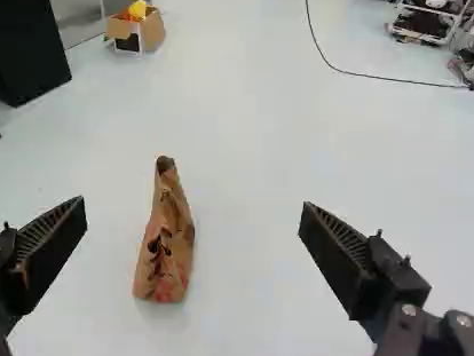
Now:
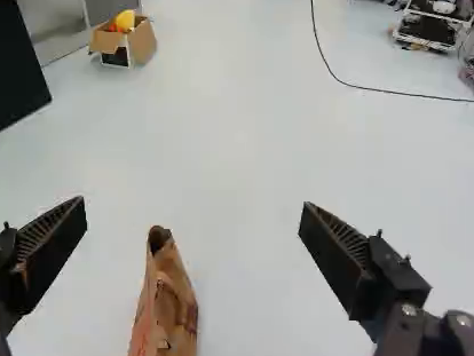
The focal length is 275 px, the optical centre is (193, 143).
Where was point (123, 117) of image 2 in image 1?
[134, 94]
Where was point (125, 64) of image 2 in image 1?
[136, 50]
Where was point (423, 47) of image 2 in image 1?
[416, 39]
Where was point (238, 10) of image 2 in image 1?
[243, 5]
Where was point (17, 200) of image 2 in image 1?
[45, 155]
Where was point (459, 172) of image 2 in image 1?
[433, 144]
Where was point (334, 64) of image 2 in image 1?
[330, 54]
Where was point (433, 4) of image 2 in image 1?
out of view
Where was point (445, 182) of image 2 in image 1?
[419, 151]
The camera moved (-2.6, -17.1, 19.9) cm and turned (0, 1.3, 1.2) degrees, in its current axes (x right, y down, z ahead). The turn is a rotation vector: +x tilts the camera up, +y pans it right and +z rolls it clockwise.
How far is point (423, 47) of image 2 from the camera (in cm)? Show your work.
Same point in image 1: (416, 39)
Lens distortion: small
Corrected for the turn = (416, 39) rotated by (0, -1.3, -1.2) degrees = (404, 36)
Parallax in x = 404 - 423 = -19 px
Pixels from centre = 404 - 193 = 211 px
Depth = (focal length × move right - pixels from centre × move ahead) / parallax = (275 × (-2.6) - 211 × 19.9) / (-19) = (-715 - 4198.9) / (-19) = -4913.9 / (-19) = 258.6 cm
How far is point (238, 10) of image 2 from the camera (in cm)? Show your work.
Same point in image 1: (243, 5)
Lens distortion: small
Corrected for the turn = (243, 5) rotated by (0, -1.3, -1.2) degrees = (234, 5)
Parallax in y = 5 - 10 = -5 px, too small to triangulate
Estimated depth ≈ 346.1 cm
